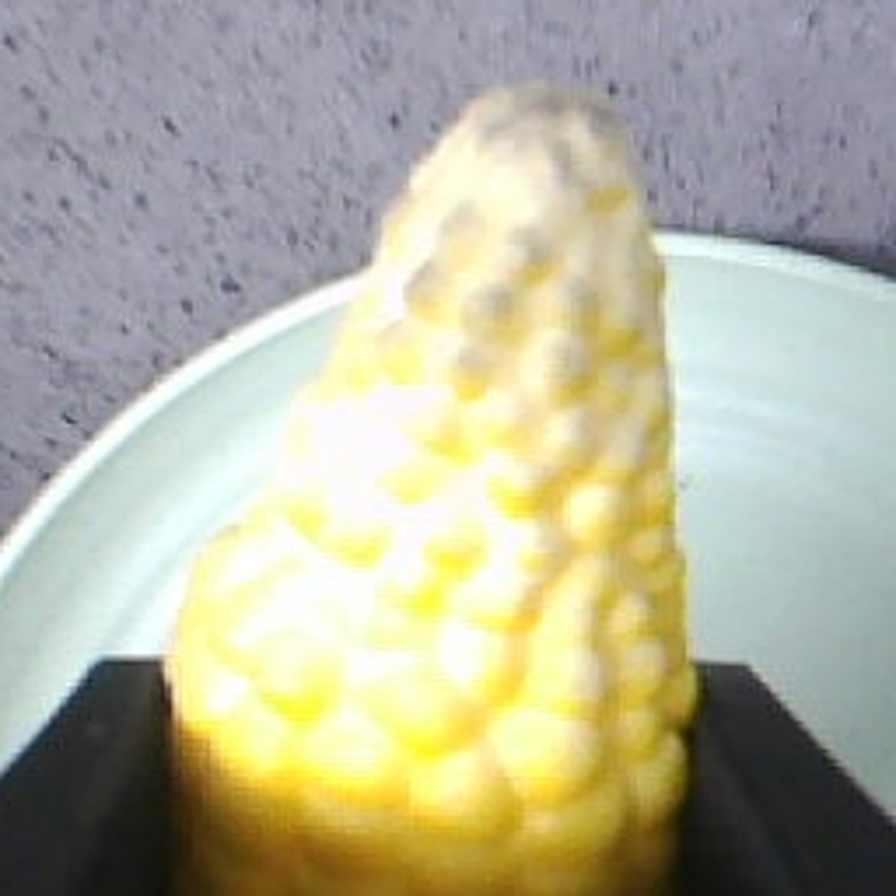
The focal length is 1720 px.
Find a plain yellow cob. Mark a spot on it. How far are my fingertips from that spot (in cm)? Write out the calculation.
Where the fingertips would meet: pixel (426, 790), depth ≈ 12.0 cm
Plain yellow cob: pixel (425, 666), depth ≈ 9.8 cm
Ahead = object depth - fingertip depth = 9.8 - 12.0 = -2.2 cm
Right of the fingertips ≈ 0.0 cm
Down from the fingertips ≈ -1.3 cm
Total distance = √(ahead² + right² + down²) = √((-2.2)² + 0.0² + (-1.3)²) = 2.6 cm
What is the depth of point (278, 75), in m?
0.281
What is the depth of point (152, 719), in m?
0.105
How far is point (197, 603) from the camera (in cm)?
10.8
